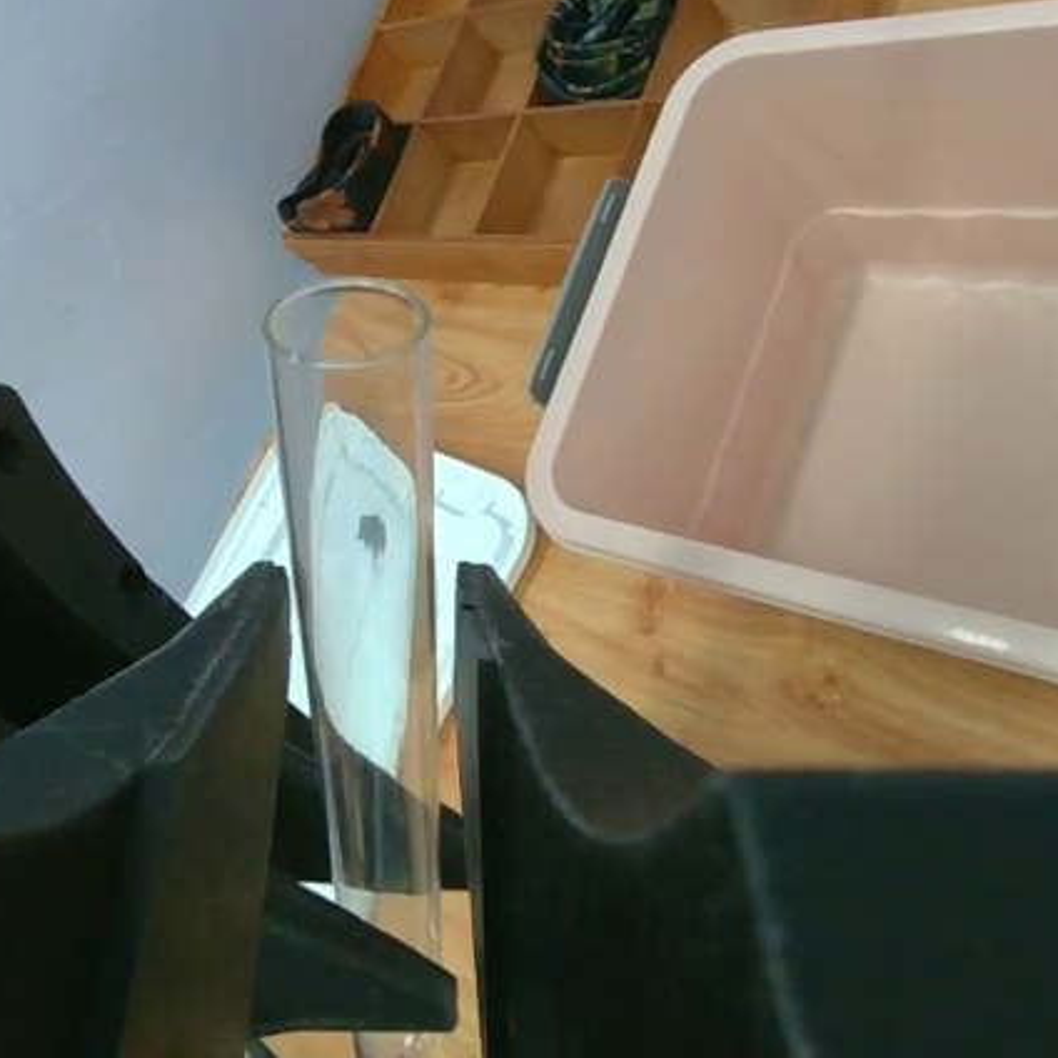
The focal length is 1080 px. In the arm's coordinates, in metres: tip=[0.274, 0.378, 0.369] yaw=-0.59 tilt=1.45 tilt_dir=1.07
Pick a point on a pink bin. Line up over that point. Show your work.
Pink bin: at (1021, 378)
Where the gripper would land: (978, 912)
Error right in the picture ~ 0.069 m
Error up in the picture ~ 0.200 m
Picture right, in the arm's axes = (cos(yaw), sin(yaw)) = (cos(-0.59), sin(-0.59)) = (0.831, -0.556)
Picture up, in the arm's axes = (-sin(yaw), cos(yaw)) = (0.556, 0.831)
Move = error right * picture right + error up * picture up = 0.069 * (0.831, -0.556) + 0.200 * (0.556, 0.831) = (0.169, 0.128) m
Goal = tip + move = (0.274, 0.378) + (0.169, 0.128) = (0.443, 0.506) m
Distance to move = sqrt(0.169**2 + 0.128**2) = 0.212 m
Lined up already (within 0.02 m)? 0.212 >= 0.02, so no
